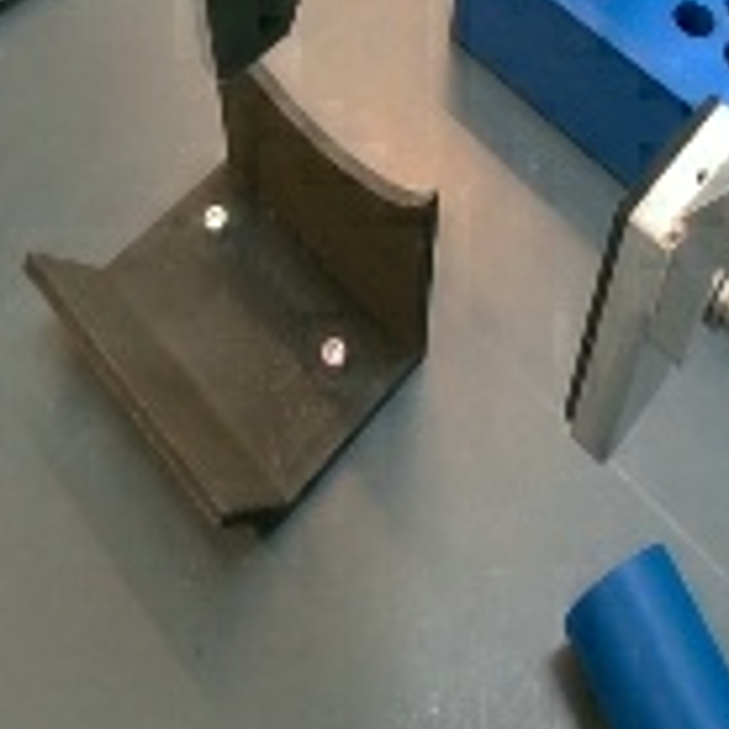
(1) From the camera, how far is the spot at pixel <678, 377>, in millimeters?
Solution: Estimated at 340 millimeters.
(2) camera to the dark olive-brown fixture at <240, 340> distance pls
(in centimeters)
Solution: The depth is 33.9 centimeters.
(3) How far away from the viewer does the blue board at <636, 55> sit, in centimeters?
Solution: The camera is 34.9 centimeters from the blue board at <636, 55>.
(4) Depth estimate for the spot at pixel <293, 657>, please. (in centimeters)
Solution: Roughly 29.1 centimeters.
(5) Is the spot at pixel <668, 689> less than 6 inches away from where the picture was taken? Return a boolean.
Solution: false
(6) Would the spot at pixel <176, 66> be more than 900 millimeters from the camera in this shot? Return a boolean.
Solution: false
